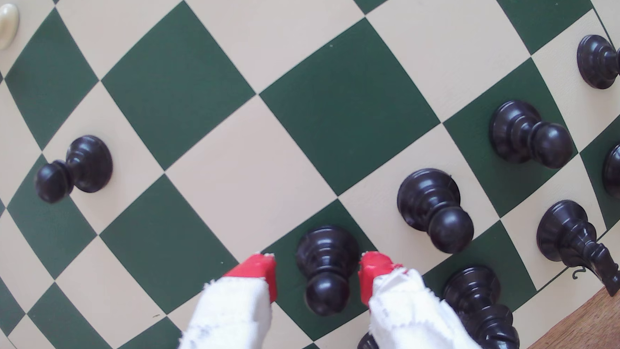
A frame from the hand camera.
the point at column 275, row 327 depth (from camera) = 14 cm
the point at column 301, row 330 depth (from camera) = 14 cm
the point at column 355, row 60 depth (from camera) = 11 cm
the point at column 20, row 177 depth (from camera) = 13 cm
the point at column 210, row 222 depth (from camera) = 13 cm
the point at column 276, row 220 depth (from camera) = 13 cm
